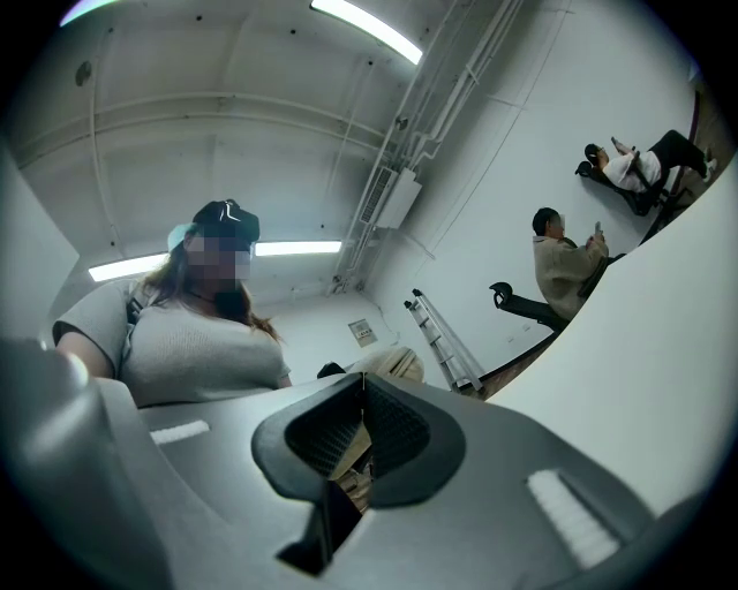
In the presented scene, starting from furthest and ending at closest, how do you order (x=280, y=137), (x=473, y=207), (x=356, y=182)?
(x=356, y=182), (x=473, y=207), (x=280, y=137)

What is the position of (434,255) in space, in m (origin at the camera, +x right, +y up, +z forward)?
(1.028, 0.502, 2.489)

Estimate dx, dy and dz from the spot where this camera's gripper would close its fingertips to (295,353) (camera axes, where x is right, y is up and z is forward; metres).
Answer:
(-1.057, -0.936, 2.377)

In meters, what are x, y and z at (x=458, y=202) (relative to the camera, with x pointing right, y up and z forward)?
(1.246, 1.160, 2.042)

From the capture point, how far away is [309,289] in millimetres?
3150

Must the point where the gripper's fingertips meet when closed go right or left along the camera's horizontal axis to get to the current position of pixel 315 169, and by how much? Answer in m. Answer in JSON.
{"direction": "left", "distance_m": 0.630}

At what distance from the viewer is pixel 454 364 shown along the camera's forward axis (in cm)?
234.5

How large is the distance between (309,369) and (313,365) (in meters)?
0.075

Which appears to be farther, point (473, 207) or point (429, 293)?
point (429, 293)

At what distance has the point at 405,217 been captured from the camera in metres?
2.778

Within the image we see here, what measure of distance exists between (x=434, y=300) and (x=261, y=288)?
2.820 metres

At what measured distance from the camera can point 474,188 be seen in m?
1.832

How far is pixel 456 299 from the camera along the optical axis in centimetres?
232.4

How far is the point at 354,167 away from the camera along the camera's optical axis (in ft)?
7.072

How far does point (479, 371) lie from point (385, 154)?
10.954 feet

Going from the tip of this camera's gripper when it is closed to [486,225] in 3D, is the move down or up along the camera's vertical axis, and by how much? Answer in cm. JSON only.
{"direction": "up", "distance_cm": 83.3}

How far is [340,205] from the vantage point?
2531mm

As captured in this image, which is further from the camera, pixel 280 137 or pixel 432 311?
pixel 432 311

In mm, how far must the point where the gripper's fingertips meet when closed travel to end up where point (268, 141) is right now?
2367

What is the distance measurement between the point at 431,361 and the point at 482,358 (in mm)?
859

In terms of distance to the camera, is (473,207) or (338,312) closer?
(473,207)

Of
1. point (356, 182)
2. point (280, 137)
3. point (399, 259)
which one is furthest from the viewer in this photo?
point (399, 259)

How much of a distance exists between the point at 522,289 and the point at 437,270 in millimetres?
1183

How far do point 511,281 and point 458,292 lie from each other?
2.362 feet

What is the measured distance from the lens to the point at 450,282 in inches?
92.83

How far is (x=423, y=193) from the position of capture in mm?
2409

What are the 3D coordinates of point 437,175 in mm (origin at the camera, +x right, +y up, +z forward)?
(1047, 1640, 2171)
